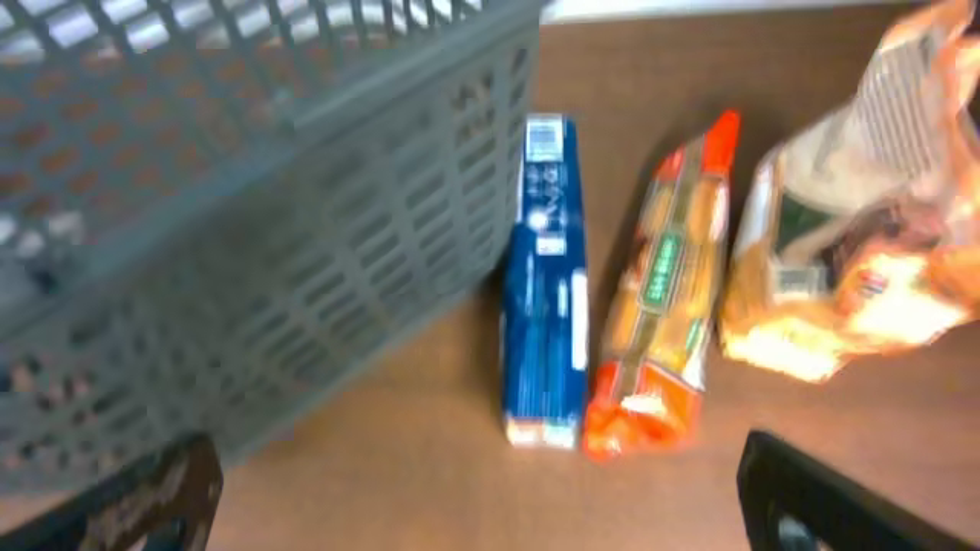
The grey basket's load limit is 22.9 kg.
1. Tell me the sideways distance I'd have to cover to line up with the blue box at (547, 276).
Right 4.4 cm.
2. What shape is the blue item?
A long, narrow rectangular box
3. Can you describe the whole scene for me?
A grey plastic basket with slotted sides stands on the left of a brown surface. To its right are a narrow blue box, an orange and yellow packet, and a crinkly, partly clear wrapper. Two dark gripper tips poke in at the bottom corners, and the picture is rather blurry.
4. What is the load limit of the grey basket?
The grey basket's load limit is 22.9 kg.
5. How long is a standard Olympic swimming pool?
A standard Olympic swimming pool is 50 metres long.
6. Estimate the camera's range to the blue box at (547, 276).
37.2 cm.
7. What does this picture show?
It shows a few packaged items lying on a brown surface beside a grey perforated basket, seen from a gripper's camera.
